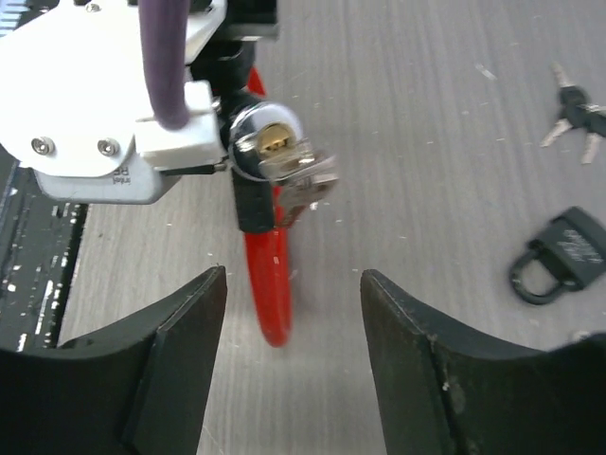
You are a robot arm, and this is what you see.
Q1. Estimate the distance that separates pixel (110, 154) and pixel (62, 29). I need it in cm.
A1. 4.7 cm

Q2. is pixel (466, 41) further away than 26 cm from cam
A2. yep

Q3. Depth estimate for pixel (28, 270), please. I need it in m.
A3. 0.295 m

